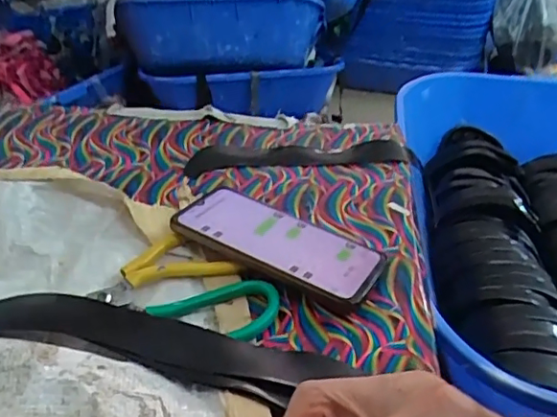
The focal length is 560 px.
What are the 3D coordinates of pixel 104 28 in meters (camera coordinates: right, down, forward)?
(-0.514, -0.534, 1.726)

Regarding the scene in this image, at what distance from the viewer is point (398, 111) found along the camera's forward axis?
0.845 m

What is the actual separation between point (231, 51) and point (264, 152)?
121.8cm

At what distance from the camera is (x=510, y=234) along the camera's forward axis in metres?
0.700

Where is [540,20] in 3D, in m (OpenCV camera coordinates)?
(1.083, -0.777, 2.325)

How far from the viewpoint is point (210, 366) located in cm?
34.8

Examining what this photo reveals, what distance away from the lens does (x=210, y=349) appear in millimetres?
360

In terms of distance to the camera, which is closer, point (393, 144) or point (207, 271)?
point (207, 271)

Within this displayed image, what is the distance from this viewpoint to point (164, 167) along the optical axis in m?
0.560

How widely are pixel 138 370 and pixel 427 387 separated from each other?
0.193 m

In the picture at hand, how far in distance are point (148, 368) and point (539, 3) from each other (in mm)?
2532

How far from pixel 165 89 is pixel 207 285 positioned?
1.414 m

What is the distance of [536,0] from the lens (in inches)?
93.46

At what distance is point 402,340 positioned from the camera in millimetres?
384

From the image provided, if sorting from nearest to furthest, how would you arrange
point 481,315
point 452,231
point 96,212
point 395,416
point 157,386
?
point 395,416 → point 157,386 → point 96,212 → point 481,315 → point 452,231

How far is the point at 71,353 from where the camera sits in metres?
0.345

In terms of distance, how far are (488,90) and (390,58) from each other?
155.5 centimetres

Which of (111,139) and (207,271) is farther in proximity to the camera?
(111,139)

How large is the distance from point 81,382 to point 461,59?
8.008 ft

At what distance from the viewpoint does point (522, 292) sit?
625 millimetres

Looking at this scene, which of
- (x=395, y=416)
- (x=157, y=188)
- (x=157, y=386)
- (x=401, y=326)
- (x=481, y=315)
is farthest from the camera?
(x=481, y=315)

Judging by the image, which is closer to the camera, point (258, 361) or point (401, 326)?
point (258, 361)

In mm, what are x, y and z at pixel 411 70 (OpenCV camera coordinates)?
(603, -623, 2553)
